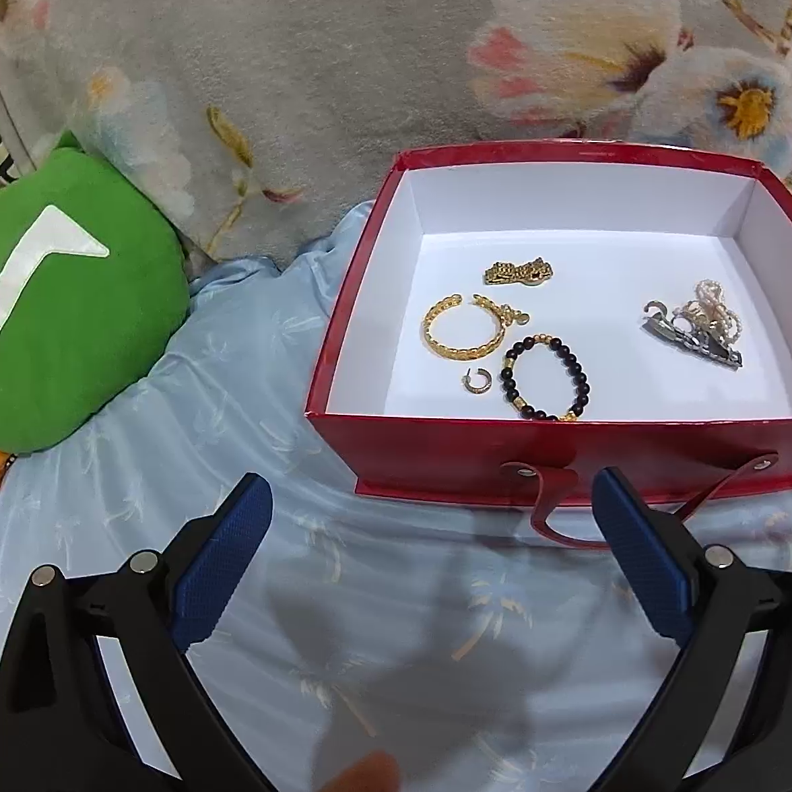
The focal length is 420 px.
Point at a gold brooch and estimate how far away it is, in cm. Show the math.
Location: (518, 271)
Edge pixels: (483, 277), (552, 270)
Span in the image = √((552 − 483)² + (277 − 270)²) = 69 px
True span ≈ 5.6 cm
Distance = focal length × true span / span in the image = 420 × 5.6 / 69 = 34.1 cm
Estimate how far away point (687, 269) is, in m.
0.302
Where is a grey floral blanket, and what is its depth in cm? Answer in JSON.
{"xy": [428, 37], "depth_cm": 24.9}
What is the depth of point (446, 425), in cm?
16.0
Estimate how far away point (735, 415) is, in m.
0.222
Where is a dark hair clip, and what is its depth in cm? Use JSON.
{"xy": [695, 335], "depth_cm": 25.9}
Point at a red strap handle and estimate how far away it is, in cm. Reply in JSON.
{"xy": [539, 515], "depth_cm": 16.7}
